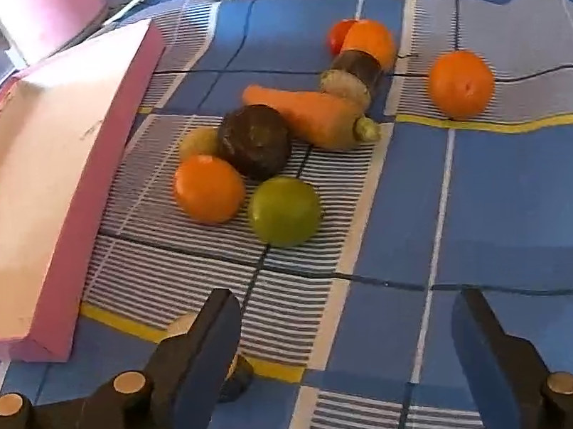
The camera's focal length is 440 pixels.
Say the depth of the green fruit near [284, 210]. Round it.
19 cm

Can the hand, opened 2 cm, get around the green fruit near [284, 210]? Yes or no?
No

